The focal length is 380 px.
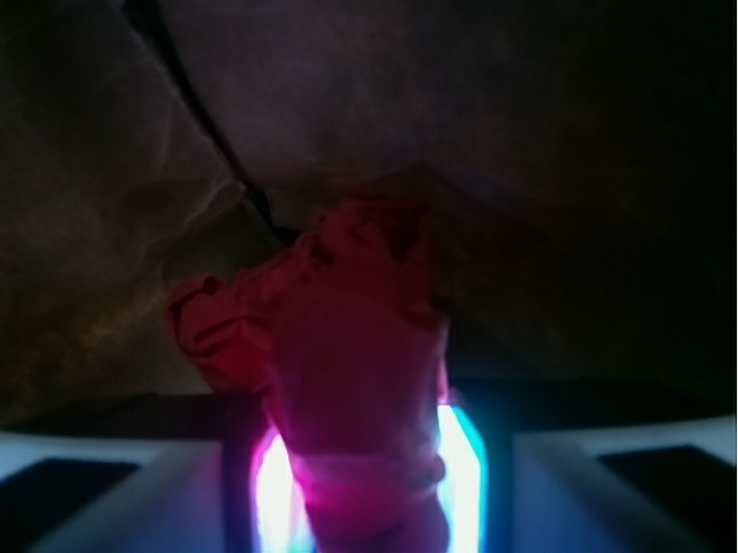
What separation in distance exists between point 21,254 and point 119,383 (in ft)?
0.126

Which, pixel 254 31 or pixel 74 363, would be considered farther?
pixel 74 363

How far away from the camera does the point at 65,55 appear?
4.4 centimetres

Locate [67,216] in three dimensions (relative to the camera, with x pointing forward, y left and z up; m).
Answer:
(0.061, 0.047, 0.011)

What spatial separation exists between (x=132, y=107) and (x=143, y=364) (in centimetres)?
5.9

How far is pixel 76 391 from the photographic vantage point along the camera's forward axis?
0.280 ft

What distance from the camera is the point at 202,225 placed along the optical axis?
0.073 metres

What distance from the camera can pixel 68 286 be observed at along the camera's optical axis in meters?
0.072

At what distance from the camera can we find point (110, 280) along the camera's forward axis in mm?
75

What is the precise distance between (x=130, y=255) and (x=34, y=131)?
2.7 cm

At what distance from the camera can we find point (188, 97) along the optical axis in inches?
2.03

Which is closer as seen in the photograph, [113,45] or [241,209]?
[113,45]

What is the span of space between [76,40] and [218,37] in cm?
1.9

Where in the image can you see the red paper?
(345, 347)

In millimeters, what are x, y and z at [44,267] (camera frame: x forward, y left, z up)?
(66, 56, 3)

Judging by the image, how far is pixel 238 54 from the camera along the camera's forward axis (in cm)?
4.5

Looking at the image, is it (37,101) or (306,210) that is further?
(306,210)

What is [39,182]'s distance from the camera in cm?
5.5
